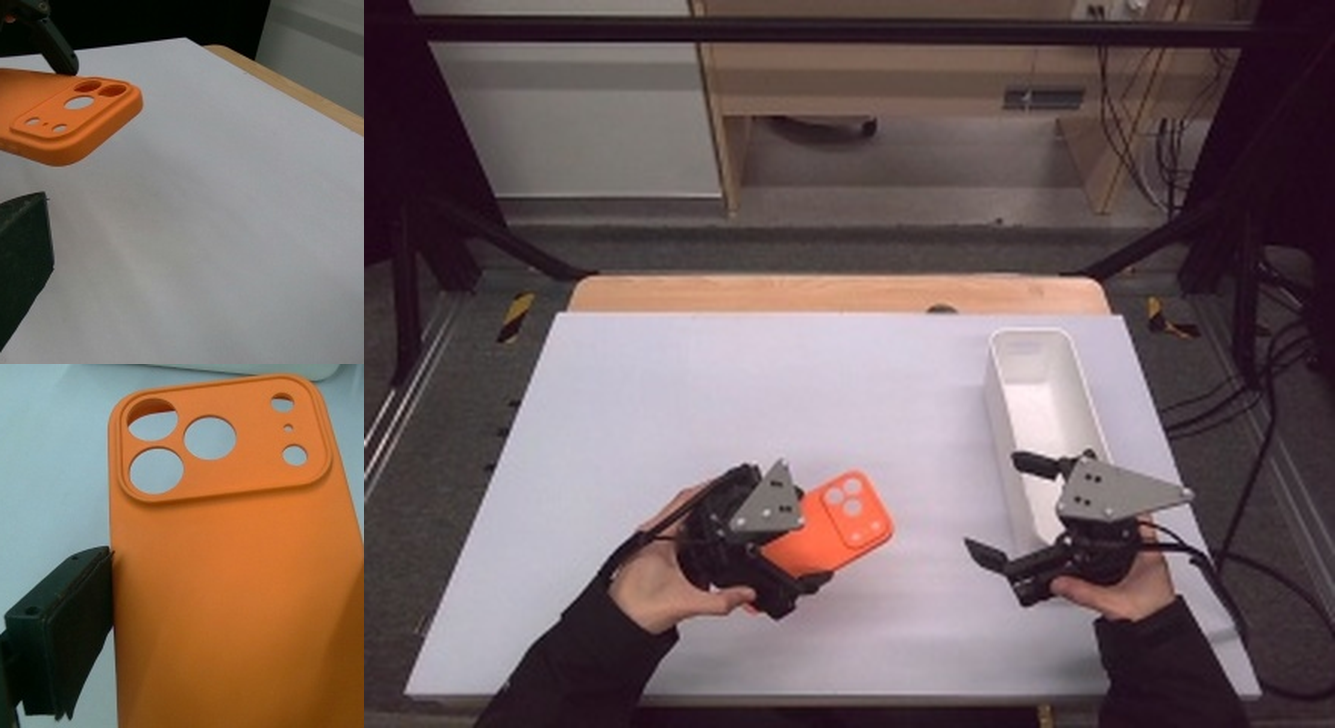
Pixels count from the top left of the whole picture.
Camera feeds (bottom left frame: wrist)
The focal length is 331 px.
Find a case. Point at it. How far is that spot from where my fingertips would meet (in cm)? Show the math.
Where the fingertips would meet: pixel (234, 567), depth ≈ 11.4 cm
Case: pixel (242, 575), depth ≈ 8.6 cm
Forward = object depth − fingertip depth = 8.6 − 11.4 = -2.8 cm
Right of the fingertips ≈ 0.0 cm
Down from the fingertips ≈ 0.0 cm
Straight-line distance = √(forward² + right² + down²) = √((-2.8)² + 0.0² + 0.0²) = 2.8 cm
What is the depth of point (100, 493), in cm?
26.0
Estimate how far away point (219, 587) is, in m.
0.086
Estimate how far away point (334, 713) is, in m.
0.077
